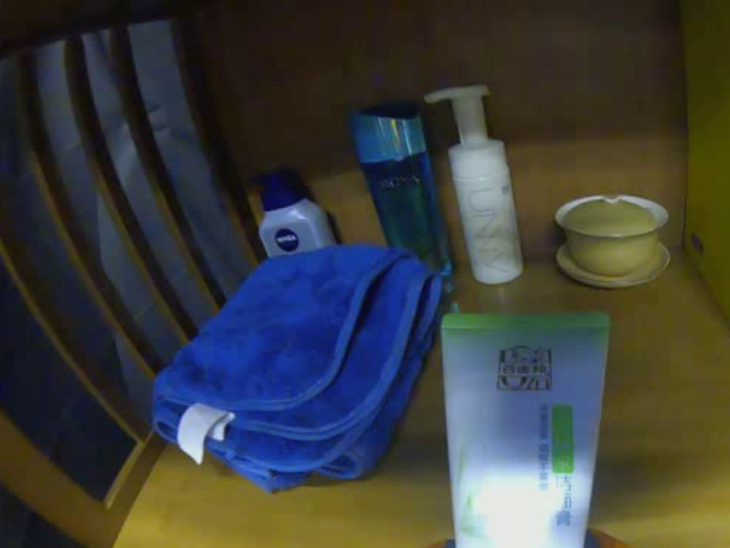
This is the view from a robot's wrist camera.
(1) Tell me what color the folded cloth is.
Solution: The folded cloth is blue.
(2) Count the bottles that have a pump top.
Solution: One bottle
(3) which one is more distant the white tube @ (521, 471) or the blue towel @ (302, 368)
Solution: It's the blue towel.
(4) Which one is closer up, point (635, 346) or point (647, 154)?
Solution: Closer: point (635, 346)
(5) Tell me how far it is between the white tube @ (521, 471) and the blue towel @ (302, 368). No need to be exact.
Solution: Straight line: 189 mm.
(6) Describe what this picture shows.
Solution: A folded blue towel, a white and green tube, three bottles and a yellowish lidded bowl on a saucer sit on a wooden surface, with wooden slats on the left.
